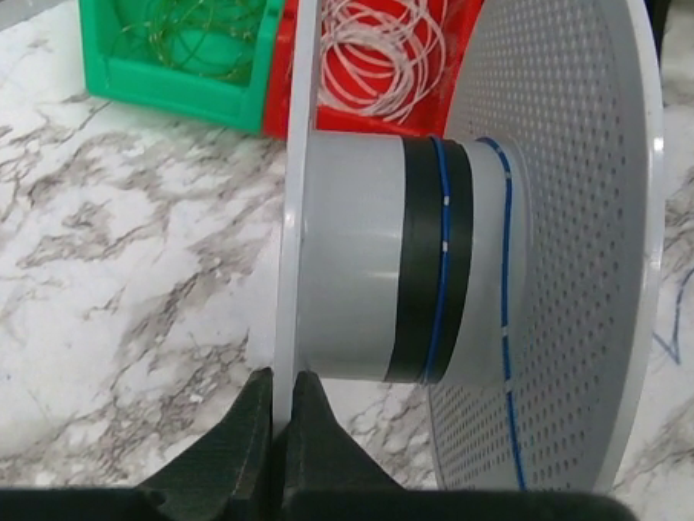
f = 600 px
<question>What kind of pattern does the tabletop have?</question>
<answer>Grey and white marbling</answer>
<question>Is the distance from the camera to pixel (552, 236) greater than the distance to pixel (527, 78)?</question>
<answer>Nope.</answer>
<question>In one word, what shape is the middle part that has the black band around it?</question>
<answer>Cylinder</answer>
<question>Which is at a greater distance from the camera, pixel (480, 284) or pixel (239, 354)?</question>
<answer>Pixel (239, 354).</answer>
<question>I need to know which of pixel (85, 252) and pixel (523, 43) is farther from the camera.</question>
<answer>Pixel (85, 252).</answer>
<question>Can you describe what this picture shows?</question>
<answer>A gripper holds the edge of a grey spool with a blue strand on it, above a marbled surface with a green bin and a red bin holding coiled strands.</answer>
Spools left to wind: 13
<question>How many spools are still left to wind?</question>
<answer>13 spools</answer>
